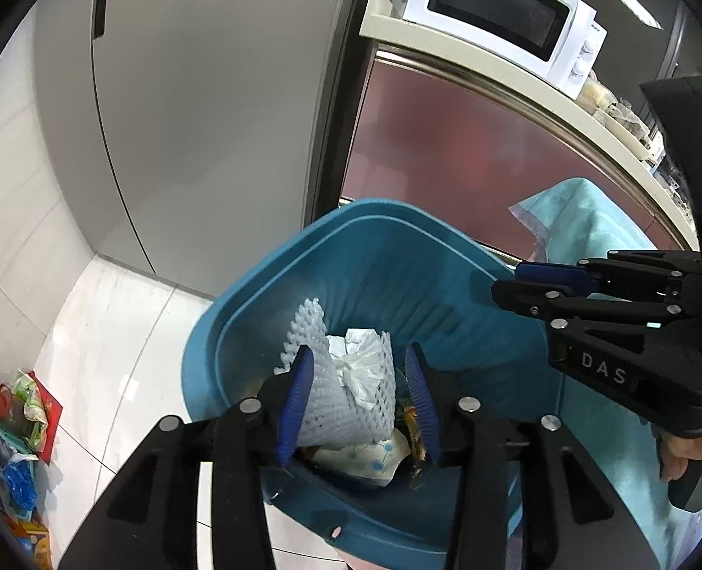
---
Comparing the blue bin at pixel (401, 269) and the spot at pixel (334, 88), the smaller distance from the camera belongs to the blue bin at pixel (401, 269).
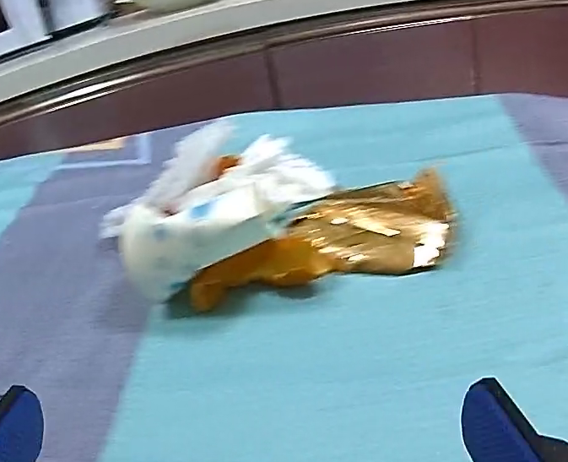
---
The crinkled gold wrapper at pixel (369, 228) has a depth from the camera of 27 centimeters.
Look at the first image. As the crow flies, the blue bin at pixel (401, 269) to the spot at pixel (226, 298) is 14 centimeters.
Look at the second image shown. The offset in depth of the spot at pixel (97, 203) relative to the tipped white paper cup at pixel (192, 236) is 16 centimeters.
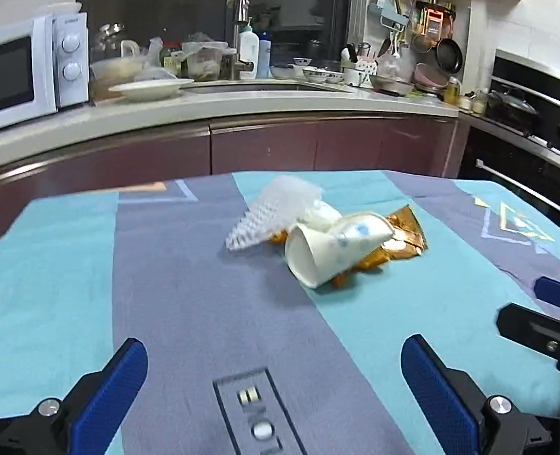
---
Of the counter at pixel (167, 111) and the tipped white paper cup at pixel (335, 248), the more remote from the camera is the counter.
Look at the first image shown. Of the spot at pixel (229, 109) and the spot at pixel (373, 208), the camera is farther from the spot at pixel (229, 109).
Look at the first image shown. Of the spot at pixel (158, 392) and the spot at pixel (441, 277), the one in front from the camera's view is the spot at pixel (441, 277).
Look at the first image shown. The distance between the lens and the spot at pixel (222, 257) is 66 centimeters.
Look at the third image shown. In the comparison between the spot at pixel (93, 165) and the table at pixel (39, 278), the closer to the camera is the table at pixel (39, 278).
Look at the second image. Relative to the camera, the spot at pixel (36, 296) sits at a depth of 30 centimeters.
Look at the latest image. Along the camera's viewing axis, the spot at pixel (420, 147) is 136 centimeters out.
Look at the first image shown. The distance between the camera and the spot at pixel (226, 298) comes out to 14 centimeters.
